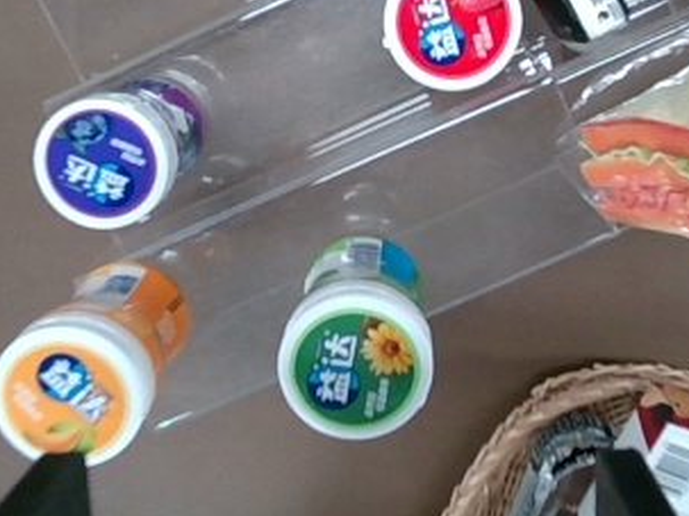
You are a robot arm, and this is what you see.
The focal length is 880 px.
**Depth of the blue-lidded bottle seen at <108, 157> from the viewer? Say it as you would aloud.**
Fourteen inches.

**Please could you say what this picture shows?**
It shows a robot gripper's view of colourful lidded bottles around a clear plastic rack, with a wrapped sandwich and a wicker basket nearby.

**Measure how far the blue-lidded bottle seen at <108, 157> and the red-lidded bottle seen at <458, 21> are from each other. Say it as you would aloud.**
Six inches.

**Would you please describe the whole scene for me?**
Several small bottles with white-rimmed, colourful lids in purple, red, orange and green are spread over a brown surface and a clear plastic rack. A wrapped sandwich is at the right edge, and a wicker basket holding some packaged items is in the lower right corner. Dark gripper tips show at the bottom edge of the view.

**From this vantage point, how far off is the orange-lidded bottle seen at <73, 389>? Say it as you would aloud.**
Thirteen inches.

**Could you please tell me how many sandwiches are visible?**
There is one sandwich visible.

